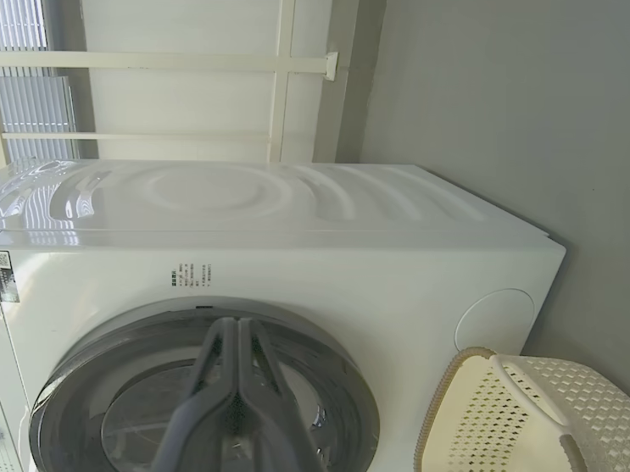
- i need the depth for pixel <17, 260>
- 38.5 cm.
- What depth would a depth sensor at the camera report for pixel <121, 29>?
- 100.7 cm.
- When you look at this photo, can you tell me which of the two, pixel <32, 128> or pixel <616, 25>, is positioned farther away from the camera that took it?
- Pixel <32, 128>.
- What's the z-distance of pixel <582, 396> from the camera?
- 45.0 cm.
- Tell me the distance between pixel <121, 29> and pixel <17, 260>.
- 85.2 cm.
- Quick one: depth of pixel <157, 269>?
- 42.8 cm.
